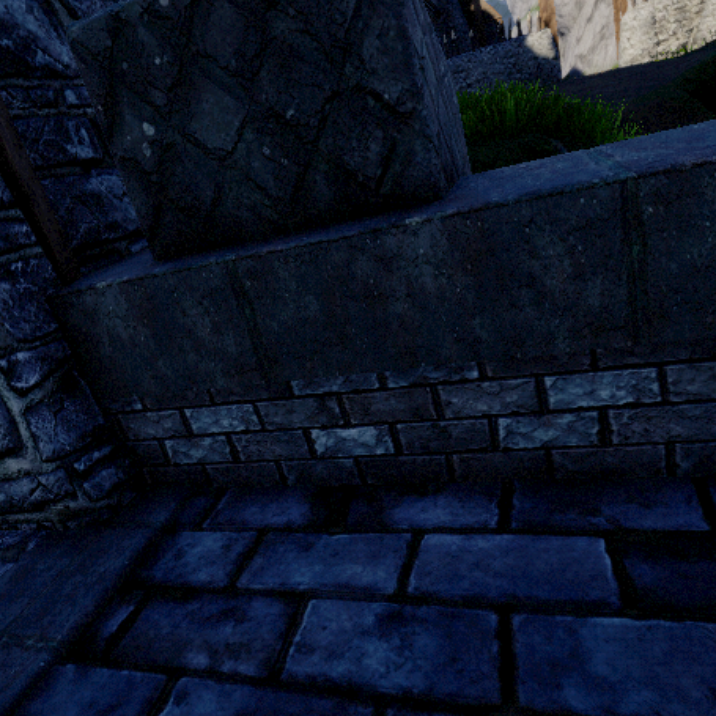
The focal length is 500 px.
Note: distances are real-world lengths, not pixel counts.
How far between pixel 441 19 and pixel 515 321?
4349 centimetres

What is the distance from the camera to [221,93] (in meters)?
1.85

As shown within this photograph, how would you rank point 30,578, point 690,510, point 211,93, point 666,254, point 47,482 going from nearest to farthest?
point 666,254
point 690,510
point 211,93
point 30,578
point 47,482

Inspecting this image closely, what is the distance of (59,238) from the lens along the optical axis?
234cm

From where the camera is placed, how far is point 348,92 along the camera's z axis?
1725 mm

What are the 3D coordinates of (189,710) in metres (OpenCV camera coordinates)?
(-0.46, 0.96, 1.48)

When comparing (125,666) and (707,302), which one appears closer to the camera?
(707,302)

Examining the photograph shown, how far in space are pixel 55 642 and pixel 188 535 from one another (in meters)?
0.53

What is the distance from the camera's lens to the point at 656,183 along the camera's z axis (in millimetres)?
1358

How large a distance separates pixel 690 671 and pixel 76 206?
306cm

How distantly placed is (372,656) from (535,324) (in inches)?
43.1

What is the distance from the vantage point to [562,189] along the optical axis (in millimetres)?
1445

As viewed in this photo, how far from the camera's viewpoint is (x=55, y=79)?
100 inches

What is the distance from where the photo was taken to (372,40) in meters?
1.63

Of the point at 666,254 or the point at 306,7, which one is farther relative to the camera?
the point at 306,7

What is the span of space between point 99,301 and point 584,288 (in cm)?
188

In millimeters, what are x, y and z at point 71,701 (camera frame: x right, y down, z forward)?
(-852, 1011, 1609)

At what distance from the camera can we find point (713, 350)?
153 centimetres

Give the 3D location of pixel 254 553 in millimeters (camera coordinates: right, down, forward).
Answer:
(-391, 725, 1980)

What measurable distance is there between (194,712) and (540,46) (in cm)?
3506

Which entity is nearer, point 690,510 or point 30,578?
point 690,510

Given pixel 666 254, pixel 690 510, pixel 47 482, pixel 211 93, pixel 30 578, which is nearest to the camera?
pixel 666 254

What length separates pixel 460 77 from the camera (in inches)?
1187
